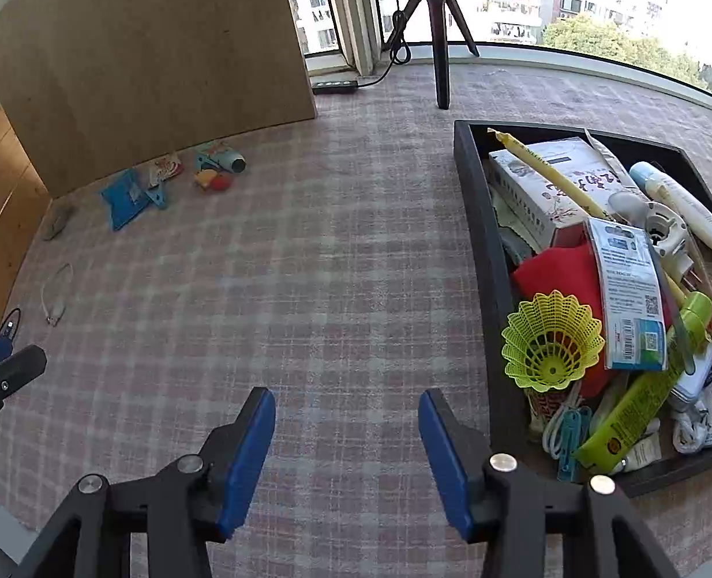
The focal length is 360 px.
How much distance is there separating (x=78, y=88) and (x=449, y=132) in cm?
53.9

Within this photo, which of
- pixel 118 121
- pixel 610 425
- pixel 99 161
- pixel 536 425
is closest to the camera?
pixel 610 425

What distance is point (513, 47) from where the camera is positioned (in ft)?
1.48

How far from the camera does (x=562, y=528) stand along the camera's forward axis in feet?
0.19

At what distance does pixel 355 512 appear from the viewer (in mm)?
211

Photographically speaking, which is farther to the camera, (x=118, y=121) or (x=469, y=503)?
(x=118, y=121)

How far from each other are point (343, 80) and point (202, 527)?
1.811 ft

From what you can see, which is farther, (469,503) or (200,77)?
(200,77)

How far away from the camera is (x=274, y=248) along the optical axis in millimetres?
330

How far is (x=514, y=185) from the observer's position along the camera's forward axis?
0.28 m

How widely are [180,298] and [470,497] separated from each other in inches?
12.74

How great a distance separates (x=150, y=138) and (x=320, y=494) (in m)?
0.52

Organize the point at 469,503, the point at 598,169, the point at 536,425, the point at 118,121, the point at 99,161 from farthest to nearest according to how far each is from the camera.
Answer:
1. the point at 99,161
2. the point at 118,121
3. the point at 598,169
4. the point at 536,425
5. the point at 469,503

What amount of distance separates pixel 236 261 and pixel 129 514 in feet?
0.95

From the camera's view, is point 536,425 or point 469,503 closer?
point 469,503

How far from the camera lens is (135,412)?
0.27m

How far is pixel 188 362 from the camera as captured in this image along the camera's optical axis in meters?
0.28

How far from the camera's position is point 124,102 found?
0.38m

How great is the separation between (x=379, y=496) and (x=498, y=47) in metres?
0.63

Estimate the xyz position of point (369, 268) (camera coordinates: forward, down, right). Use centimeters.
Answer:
(30.3, -1.7, 1.2)

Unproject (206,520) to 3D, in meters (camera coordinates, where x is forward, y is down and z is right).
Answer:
(0.059, 0.049, -0.031)

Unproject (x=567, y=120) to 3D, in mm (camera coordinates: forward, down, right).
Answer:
(374, -226, 282)

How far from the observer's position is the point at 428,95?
424 millimetres
